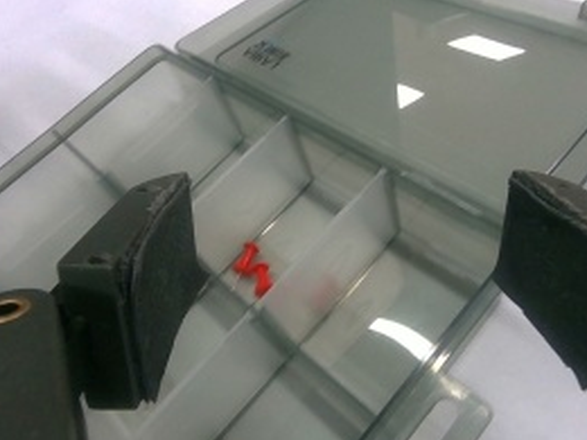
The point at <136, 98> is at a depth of 24.9 centimetres.
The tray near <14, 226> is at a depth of 23.7 centimetres.
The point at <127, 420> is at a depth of 18.6 centimetres.
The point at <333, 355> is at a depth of 17.8 centimetres.
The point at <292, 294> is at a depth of 16.0 centimetres.
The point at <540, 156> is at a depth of 19.6 centimetres.
